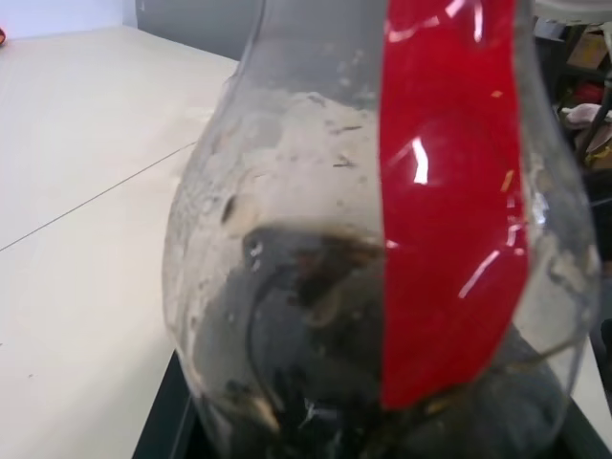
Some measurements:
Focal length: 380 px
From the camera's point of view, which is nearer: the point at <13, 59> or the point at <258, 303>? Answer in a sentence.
Comparing the point at <13, 59> with the point at <258, 303>, the nearer to the camera is the point at <258, 303>.
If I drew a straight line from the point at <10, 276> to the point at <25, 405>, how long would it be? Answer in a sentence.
The actual distance between the point at <10, 276> and the point at <25, 405> is close to 9.3 centimeters.
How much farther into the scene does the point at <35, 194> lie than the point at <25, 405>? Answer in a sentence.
Taking the point at <25, 405> as the reference, the point at <35, 194> is farther away by 12.0 centimeters.
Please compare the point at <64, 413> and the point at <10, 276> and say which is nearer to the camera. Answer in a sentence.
Of the point at <64, 413> and the point at <10, 276>, nearest the camera position is the point at <64, 413>.
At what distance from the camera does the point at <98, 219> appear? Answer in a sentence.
Seen from the camera, the point at <98, 219> lies at a depth of 28.8 centimeters.
